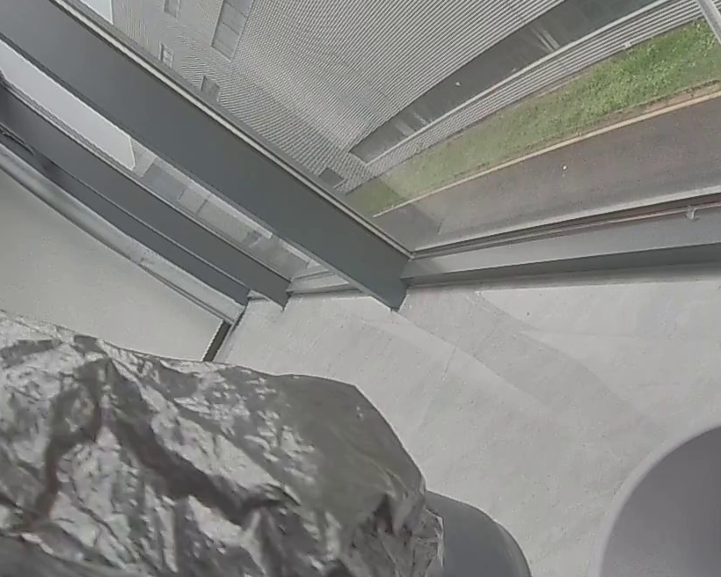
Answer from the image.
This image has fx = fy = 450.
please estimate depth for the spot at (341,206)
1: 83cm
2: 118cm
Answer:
2
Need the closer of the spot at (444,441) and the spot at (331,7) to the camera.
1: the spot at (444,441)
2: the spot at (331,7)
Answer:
2
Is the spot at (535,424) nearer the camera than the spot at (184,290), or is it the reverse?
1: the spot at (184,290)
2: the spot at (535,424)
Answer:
2
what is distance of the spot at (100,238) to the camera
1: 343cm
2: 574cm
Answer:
1
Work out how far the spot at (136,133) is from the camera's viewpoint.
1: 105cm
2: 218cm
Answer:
1
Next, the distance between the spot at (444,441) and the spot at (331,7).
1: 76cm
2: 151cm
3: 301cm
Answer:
1
